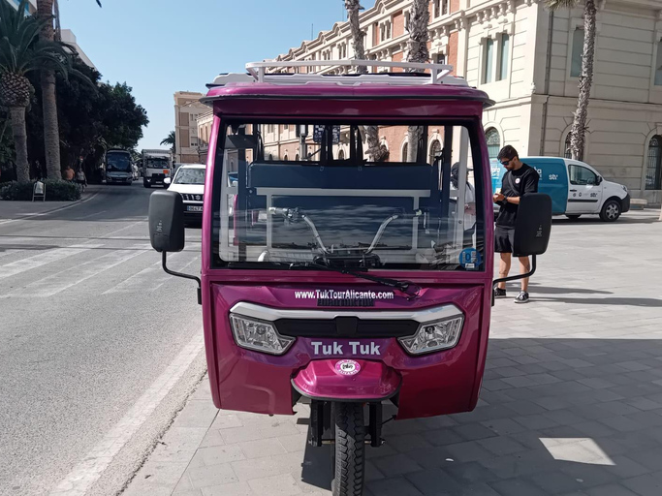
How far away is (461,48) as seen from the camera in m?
30.1

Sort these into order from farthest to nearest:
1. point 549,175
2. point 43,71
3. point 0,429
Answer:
point 43,71 → point 549,175 → point 0,429

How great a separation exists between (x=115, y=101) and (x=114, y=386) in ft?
126

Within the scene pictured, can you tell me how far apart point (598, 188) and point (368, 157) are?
18861 millimetres

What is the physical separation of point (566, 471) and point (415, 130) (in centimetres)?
210

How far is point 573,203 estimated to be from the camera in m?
20.0

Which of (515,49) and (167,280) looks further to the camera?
(515,49)

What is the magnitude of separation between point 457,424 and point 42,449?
2648 mm

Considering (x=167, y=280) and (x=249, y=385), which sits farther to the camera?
(x=167, y=280)

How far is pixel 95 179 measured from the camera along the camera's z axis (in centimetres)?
5707

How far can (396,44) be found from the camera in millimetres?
36579

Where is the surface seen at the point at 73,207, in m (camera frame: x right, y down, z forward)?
(-10.24, -1.60, 23.91)

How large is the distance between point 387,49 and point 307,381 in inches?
1487

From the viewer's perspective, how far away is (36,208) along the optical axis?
72.9 feet

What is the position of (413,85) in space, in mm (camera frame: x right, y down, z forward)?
(418, -823, 3060)

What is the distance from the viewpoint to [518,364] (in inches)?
206

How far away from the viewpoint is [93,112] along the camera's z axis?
36849 millimetres

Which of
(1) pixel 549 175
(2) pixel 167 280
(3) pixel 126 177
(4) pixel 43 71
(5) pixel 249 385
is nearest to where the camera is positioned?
(5) pixel 249 385

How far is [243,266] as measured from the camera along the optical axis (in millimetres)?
3063

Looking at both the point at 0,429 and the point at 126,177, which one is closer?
the point at 0,429

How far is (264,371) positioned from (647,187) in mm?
30611

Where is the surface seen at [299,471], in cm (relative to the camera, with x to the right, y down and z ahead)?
(-18, 127, 343)

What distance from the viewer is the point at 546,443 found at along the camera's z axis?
377 centimetres
